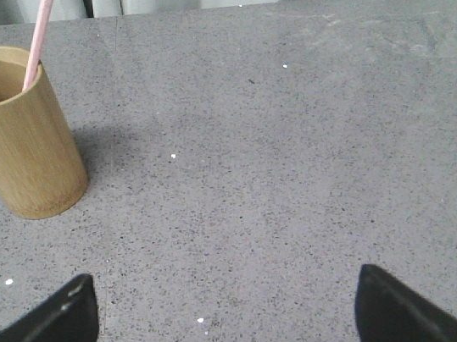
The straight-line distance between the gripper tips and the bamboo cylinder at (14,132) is 10 inches.
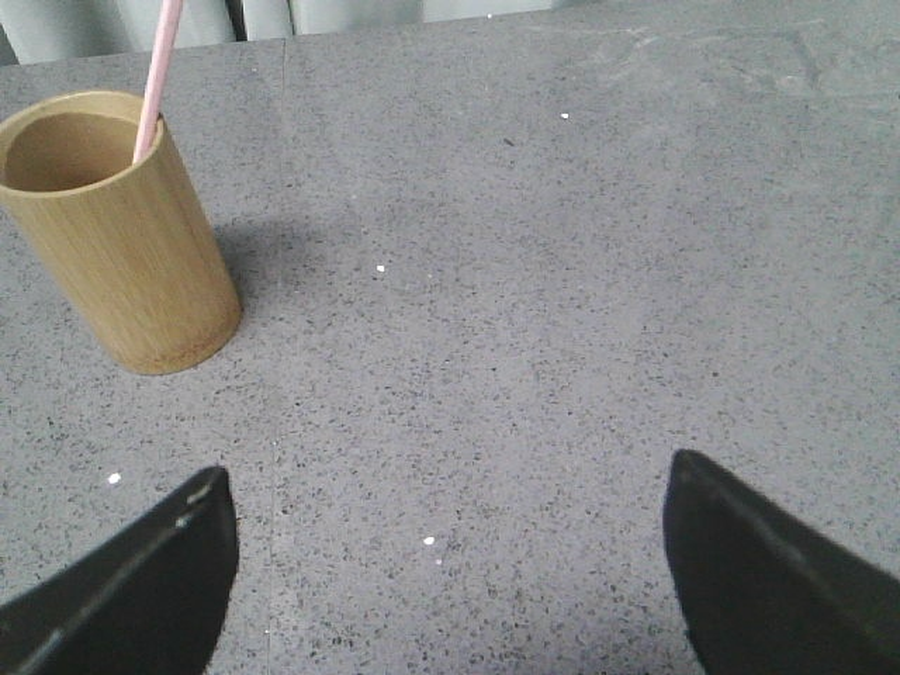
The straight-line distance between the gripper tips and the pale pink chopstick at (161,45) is 10 inches.
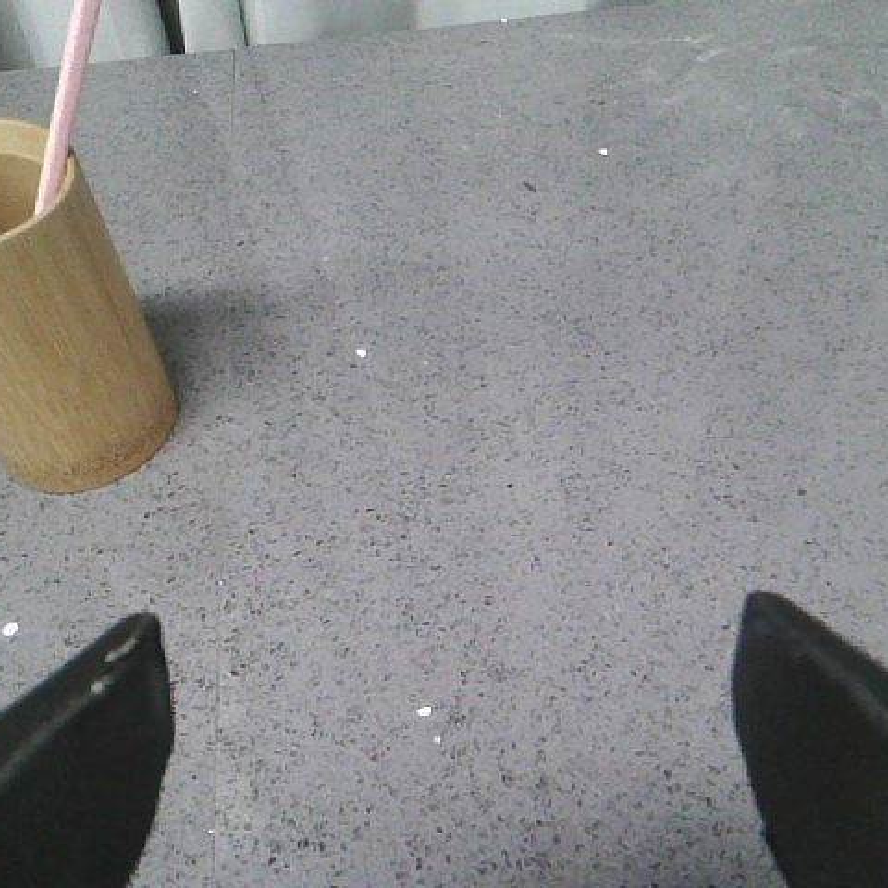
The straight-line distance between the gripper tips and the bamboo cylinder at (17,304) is 10 inches.
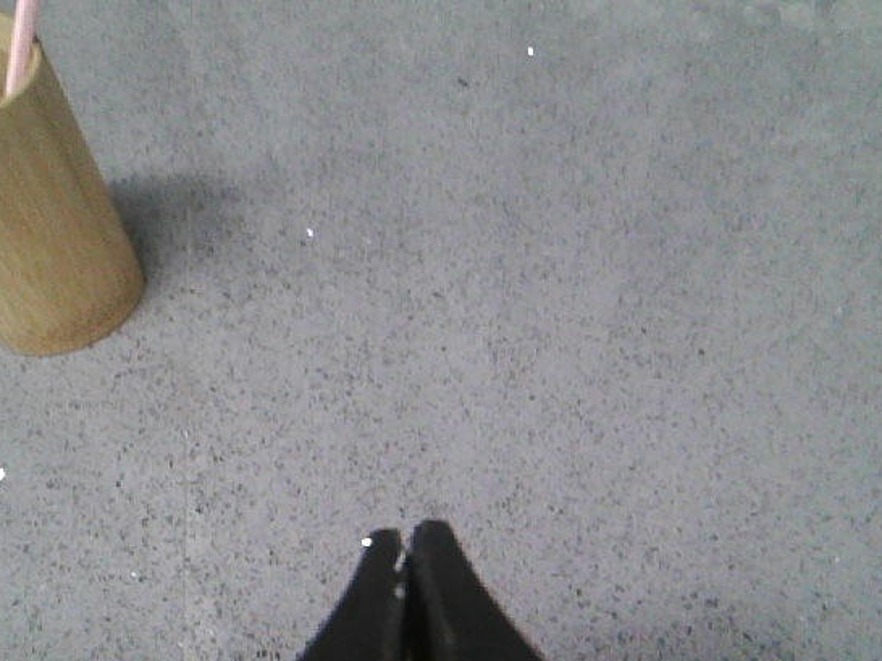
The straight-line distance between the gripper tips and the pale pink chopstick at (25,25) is 11 inches.
